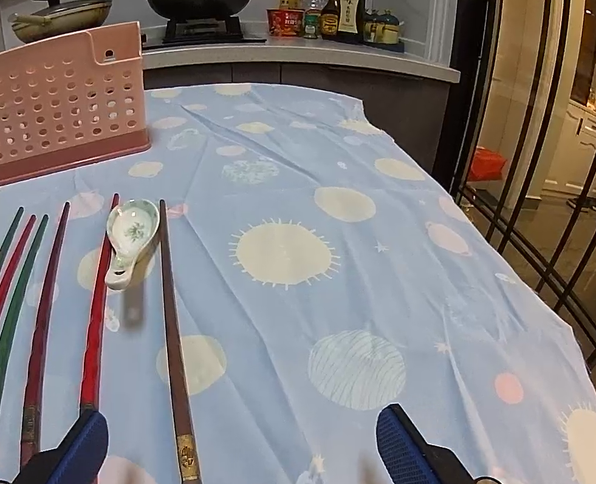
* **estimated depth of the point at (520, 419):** 15 centimetres
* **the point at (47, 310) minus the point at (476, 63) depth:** -81 centimetres
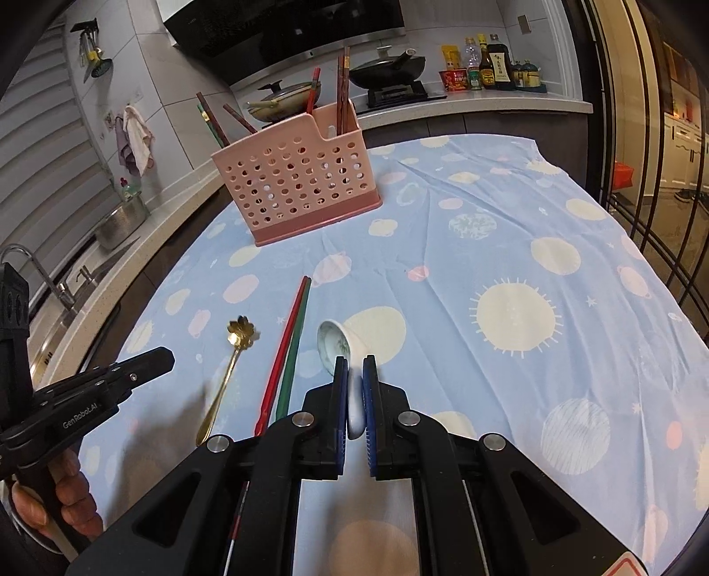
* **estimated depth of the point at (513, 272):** 20 centimetres
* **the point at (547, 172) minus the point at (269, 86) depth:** -47 centimetres
